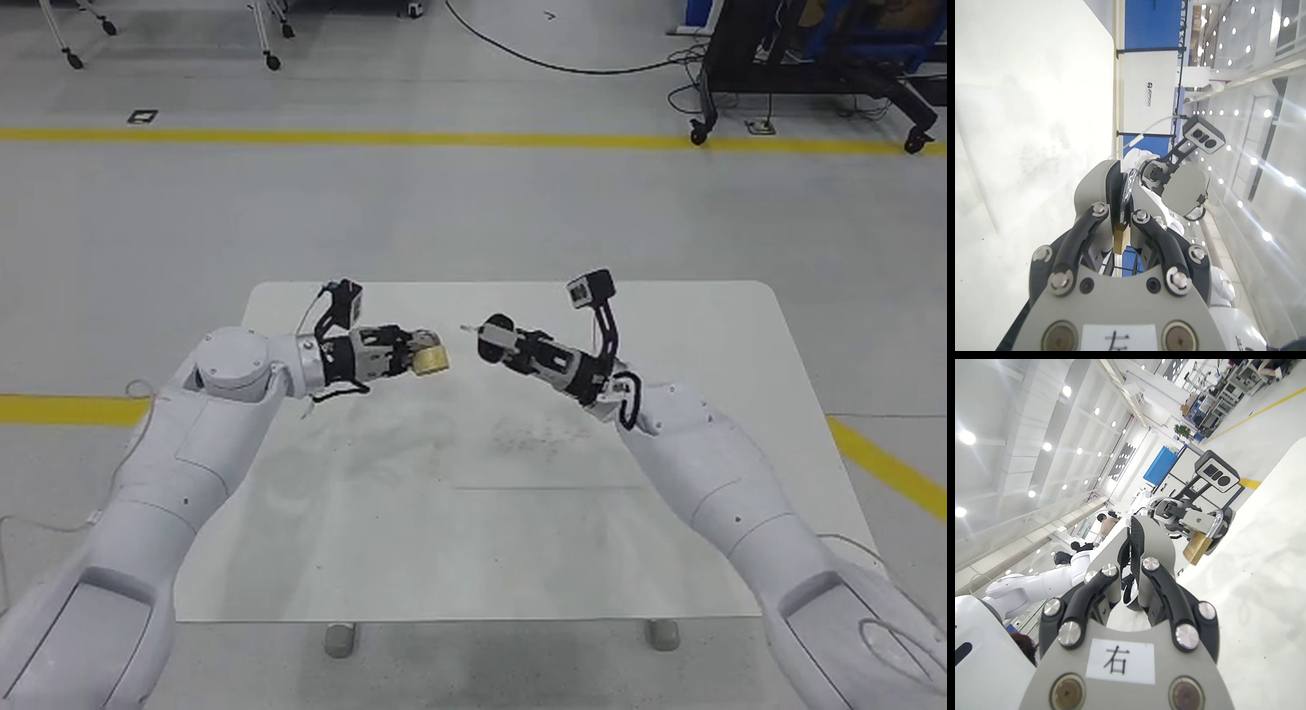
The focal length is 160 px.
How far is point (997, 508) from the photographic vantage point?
333.3 cm

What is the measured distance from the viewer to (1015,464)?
2.976 metres

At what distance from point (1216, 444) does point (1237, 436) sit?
141.1cm

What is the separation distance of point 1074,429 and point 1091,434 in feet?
2.705

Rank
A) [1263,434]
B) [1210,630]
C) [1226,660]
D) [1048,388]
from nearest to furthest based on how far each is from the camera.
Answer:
[1210,630] < [1226,660] < [1263,434] < [1048,388]

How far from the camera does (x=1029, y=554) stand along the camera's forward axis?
4.795m

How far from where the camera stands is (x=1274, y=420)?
2.107 metres

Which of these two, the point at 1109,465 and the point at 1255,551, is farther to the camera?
the point at 1109,465

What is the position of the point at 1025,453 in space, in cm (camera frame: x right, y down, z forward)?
(-220.0, -170.9, 303.9)

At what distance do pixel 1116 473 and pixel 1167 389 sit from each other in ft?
10.500

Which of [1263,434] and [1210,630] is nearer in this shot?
[1210,630]

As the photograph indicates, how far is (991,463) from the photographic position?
2.644 meters

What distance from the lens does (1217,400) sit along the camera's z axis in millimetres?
4755

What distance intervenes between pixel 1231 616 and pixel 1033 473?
462.9cm

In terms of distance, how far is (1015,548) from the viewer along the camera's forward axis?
4.269 m

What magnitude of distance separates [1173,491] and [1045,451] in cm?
336.6

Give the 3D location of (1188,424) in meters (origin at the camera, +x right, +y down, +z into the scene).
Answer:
(2.050, -3.809, 5.233)

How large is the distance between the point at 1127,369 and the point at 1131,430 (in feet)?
6.600

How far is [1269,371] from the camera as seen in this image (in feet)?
8.831

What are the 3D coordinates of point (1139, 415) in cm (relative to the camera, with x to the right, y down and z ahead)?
(38.0, -443.6, 557.2)

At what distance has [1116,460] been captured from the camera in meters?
6.268

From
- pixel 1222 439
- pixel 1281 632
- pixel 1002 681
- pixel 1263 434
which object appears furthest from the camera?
pixel 1222 439

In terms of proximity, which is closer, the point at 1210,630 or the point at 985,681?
the point at 1210,630
